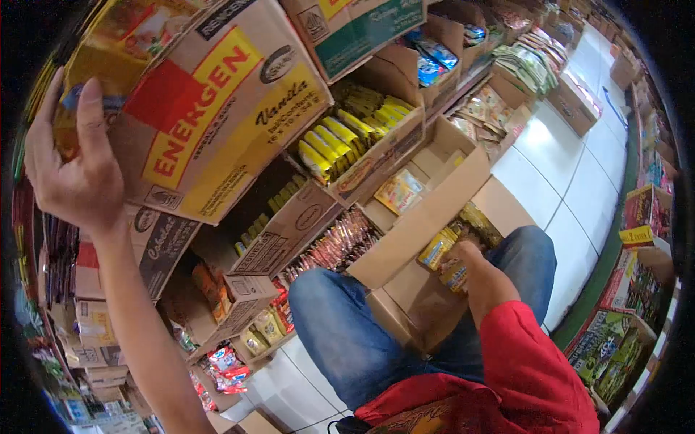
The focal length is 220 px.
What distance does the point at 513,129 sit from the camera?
548 mm

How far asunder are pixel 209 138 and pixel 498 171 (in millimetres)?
827

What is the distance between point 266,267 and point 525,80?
1055 millimetres

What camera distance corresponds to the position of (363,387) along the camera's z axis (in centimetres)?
36.7

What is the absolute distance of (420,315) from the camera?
24.76 inches

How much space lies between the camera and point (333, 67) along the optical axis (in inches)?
8.66

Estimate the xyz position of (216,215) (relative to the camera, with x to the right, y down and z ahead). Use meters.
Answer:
(-0.161, -0.013, 0.245)

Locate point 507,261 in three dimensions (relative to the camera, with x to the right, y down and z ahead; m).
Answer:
(0.328, 0.073, 0.366)

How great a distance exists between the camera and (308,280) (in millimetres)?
495

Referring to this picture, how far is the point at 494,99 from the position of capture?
63.4 cm

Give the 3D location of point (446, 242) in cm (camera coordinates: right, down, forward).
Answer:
(29.0, 4.8, 60.1)

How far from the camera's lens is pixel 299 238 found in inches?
23.26

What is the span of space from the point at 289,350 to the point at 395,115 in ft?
2.858

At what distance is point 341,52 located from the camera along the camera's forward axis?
20.9 centimetres

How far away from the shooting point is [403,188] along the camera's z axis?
0.699 meters

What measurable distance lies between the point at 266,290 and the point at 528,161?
3.363 feet
